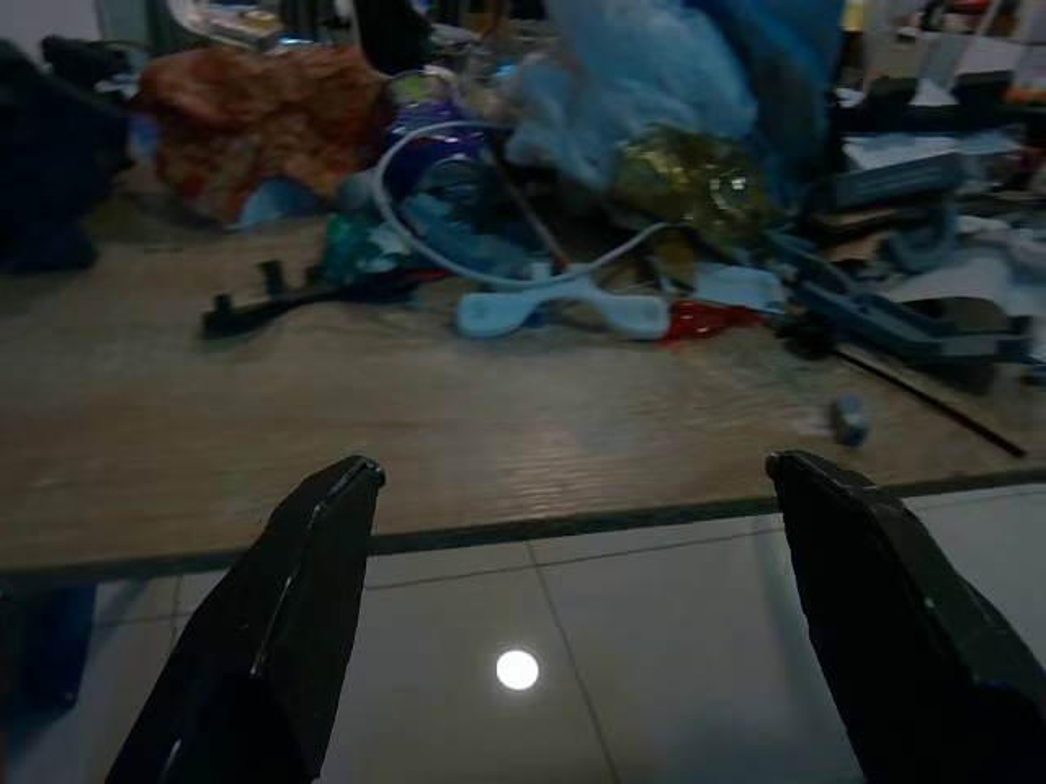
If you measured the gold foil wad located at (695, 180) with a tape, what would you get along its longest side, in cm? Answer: around 10.6 centimetres
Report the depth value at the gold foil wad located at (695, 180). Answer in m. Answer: 0.395 metres.
